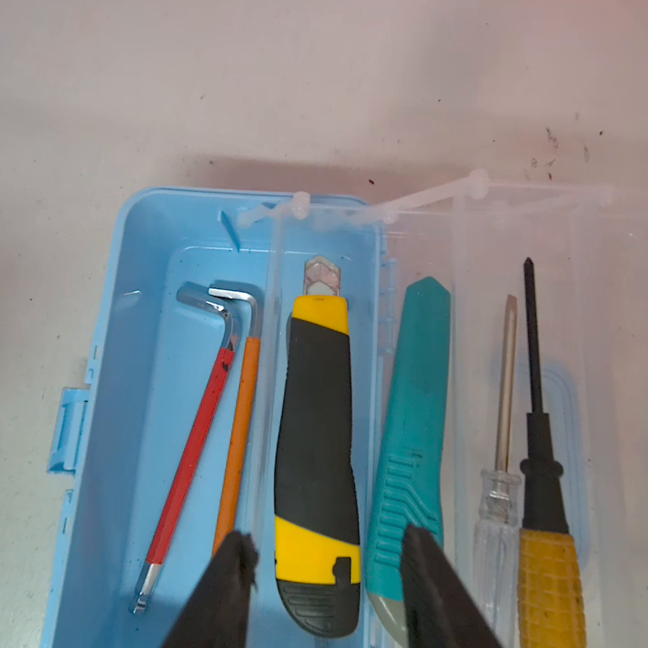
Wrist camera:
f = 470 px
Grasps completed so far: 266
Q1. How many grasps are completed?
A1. 266 grasps

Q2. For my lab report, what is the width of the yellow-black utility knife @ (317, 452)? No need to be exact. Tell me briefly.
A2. Just about 4cm.

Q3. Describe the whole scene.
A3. A light-blue plastic box with a clear lid sits open on a pale, speckled surface. Hex keys, cutters and screwdrivers are laid out lengthwise in view. Two dark, blurry gripper fingers reach in from the bottom of the photo.

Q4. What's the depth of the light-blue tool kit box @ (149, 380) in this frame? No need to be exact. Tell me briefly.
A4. Approximately 31cm.

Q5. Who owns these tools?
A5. The photo can't tell.

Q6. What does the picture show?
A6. An open plastic box holding several hand tools, seen from above with two dark gripper fingers at the bottom edge.

